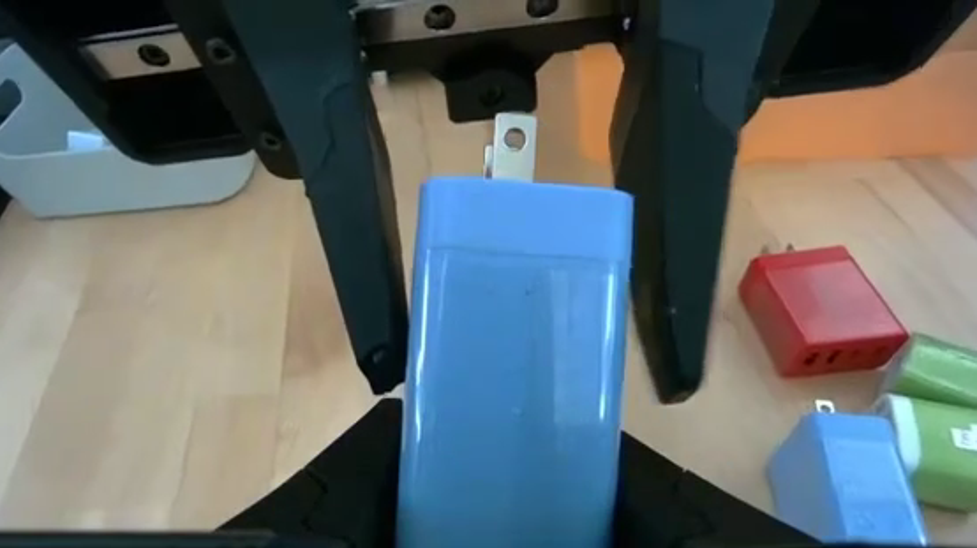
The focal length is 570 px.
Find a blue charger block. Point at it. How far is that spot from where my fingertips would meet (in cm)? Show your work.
Where the fingertips would meet: at (470, 422), depth ≈ 11.0 cm
Blue charger block: at (838, 476), depth ≈ 19.1 cm
Forward = object depth - fingertip depth = 19.1 - 11.0 = 8.1 cm
Right of the fingertips ≈ 13.2 cm
Down from the fingertips ≈ 3.3 cm
Total distance = sqrt(forward^2 + right^2 + down^2) = sqrt(8.1^2 + 13.2^2 + 3.3^2) = 15.8 cm
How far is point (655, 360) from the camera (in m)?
0.085
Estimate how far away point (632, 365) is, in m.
0.281
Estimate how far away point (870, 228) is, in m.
0.315
